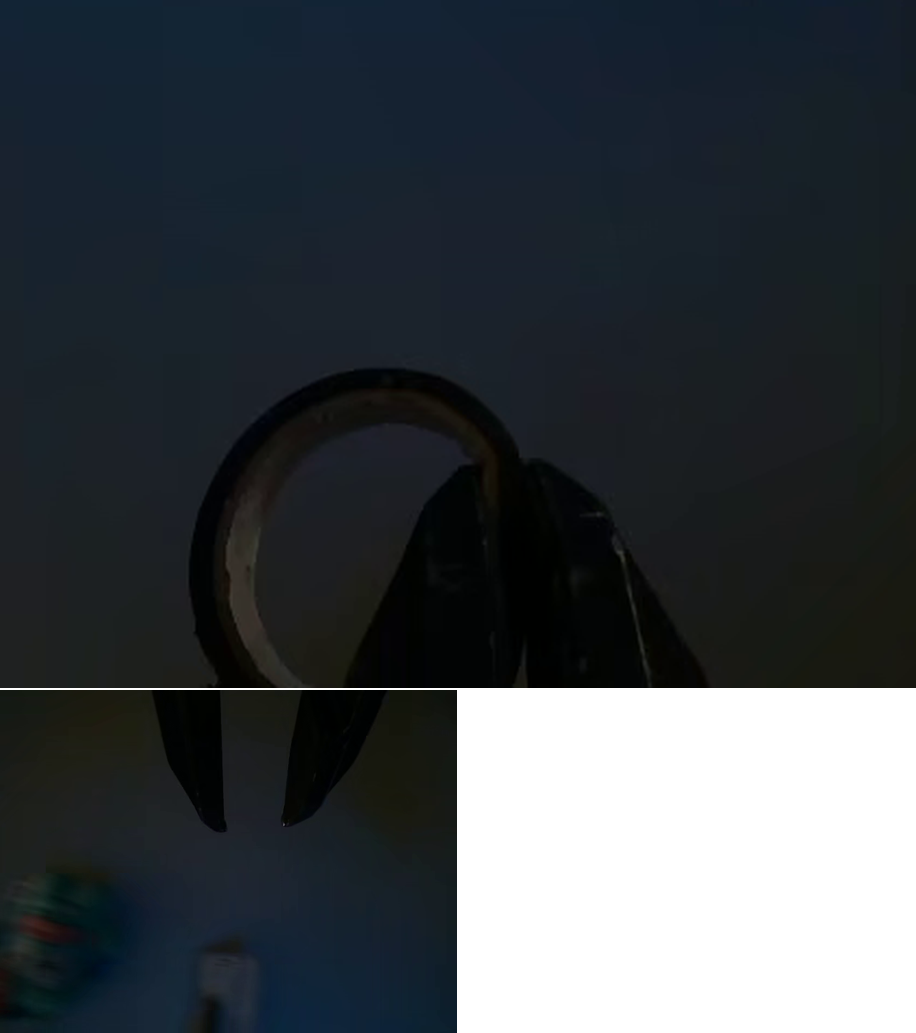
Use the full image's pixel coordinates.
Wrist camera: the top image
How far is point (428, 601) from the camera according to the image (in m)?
0.081

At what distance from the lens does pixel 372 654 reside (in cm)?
8.0

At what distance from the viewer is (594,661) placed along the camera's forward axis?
0.074 m

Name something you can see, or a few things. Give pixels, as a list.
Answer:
- round key ring (211, 586)

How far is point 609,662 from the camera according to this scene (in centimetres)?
7.5

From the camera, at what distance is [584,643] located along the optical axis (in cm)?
7.6
